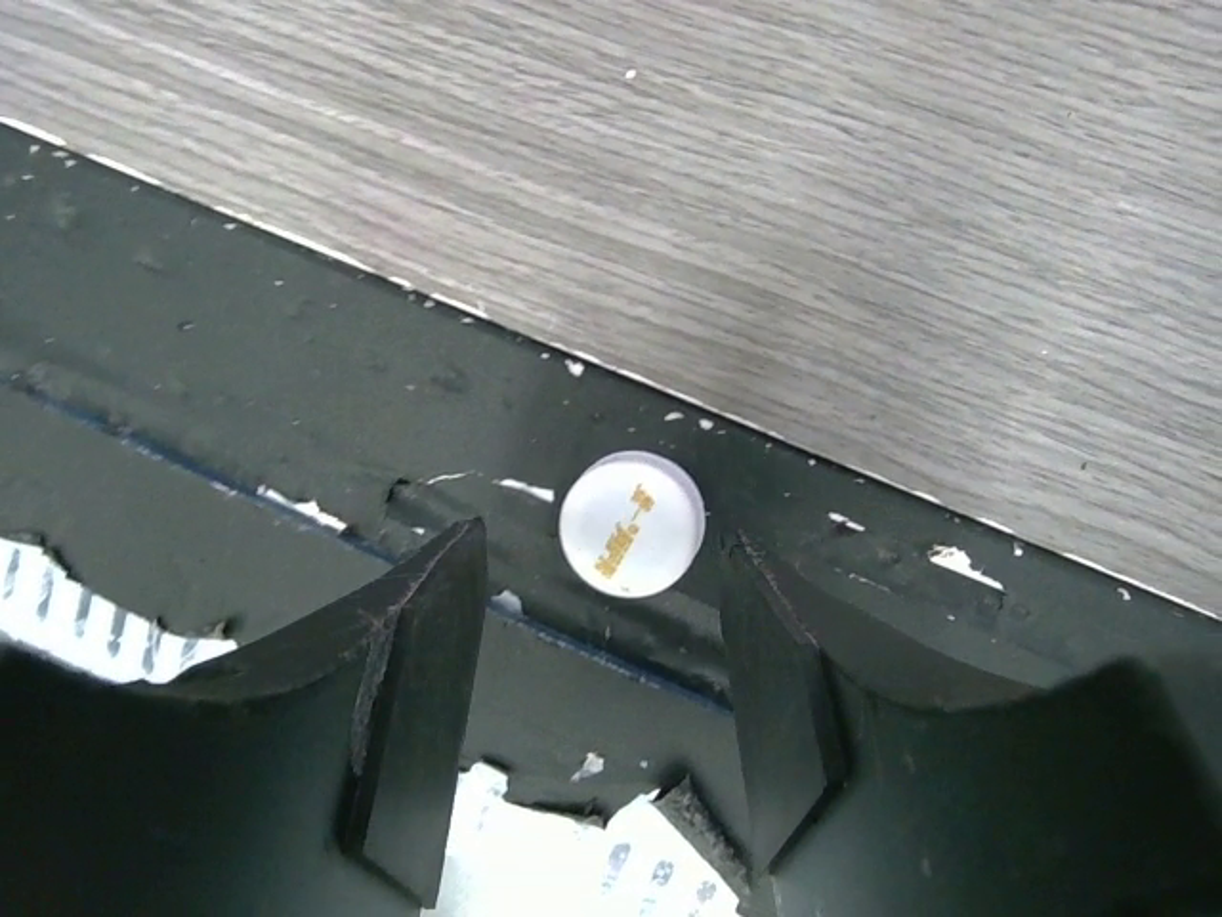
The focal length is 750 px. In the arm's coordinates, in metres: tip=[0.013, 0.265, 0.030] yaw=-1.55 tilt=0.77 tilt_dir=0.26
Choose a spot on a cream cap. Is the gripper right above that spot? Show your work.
Cream cap: pixel (634, 522)
Spot straight below the gripper: (608, 539)
Offset right in the picture ≈ 0.005 m
Offset up in the picture ≈ 0.004 m
Picture right, in the arm's axes = (cos(yaw), sin(yaw)) = (cos(-1.55), sin(-1.55)) = (0.021, -1.000)
Picture up, in the arm's axes = (-sin(yaw), cos(yaw)) = (1.000, 0.021)
Move = offset right × picture right + offset up × picture up = 0.005 × (0.021, -1.000) + 0.004 × (1.000, 0.021) = (0.004, -0.005) m
New position = tip + move = (0.013, 0.265) + (0.004, -0.005) = (0.017, 0.260) m
Length of the move = √(0.004² + (-0.005)²) = 0.006 m
Lined up (within 0.02 m)? 0.006 < 0.02, so yes
